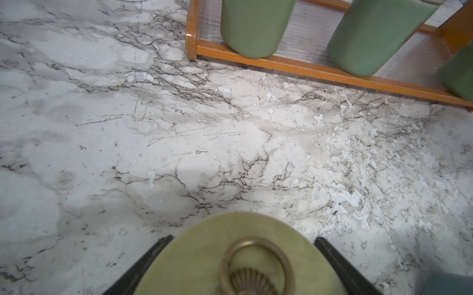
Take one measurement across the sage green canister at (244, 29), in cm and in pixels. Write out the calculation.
True span ≈ 7.0 cm
Edges: (220, 29), (285, 29)
Span in the image = 285 − 220 = 65 px
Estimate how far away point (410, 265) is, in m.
0.165
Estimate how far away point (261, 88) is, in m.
0.214
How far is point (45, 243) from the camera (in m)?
0.118
